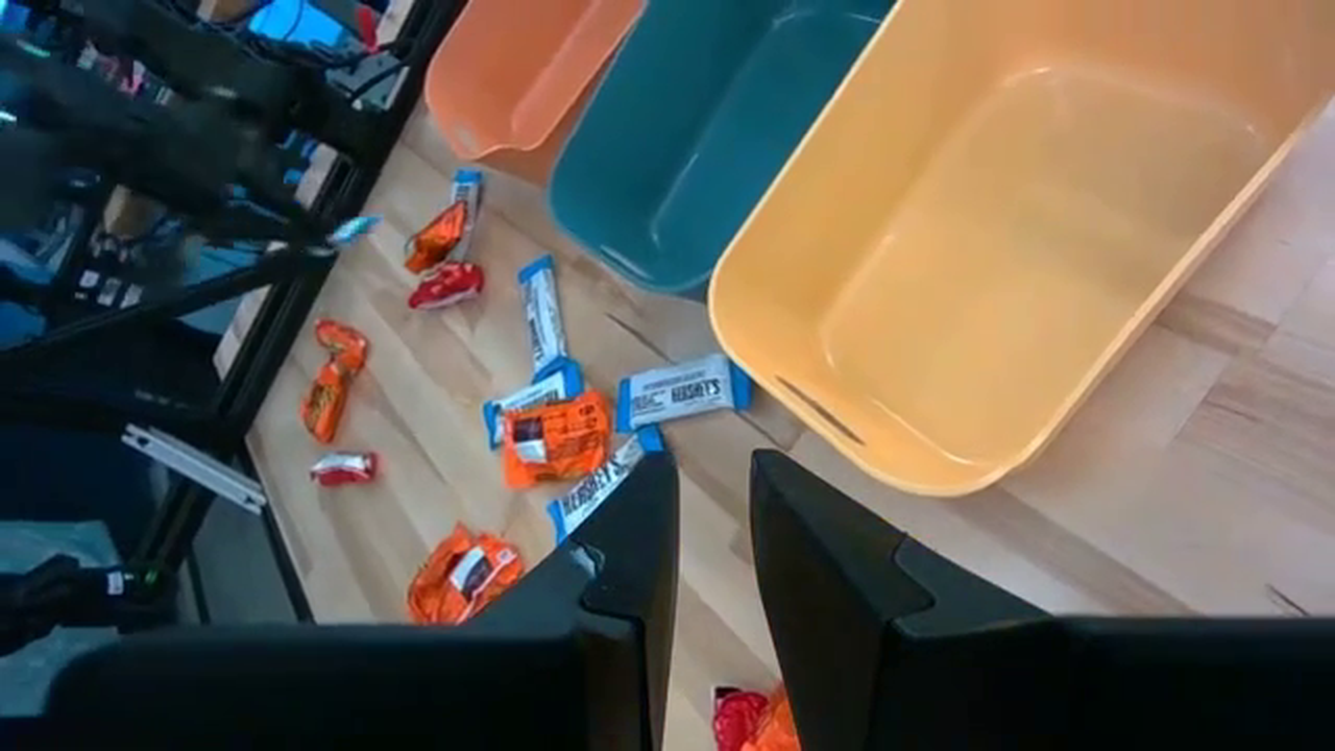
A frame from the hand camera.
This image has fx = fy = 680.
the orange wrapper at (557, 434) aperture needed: 4.8 cm
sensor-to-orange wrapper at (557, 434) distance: 41.8 cm
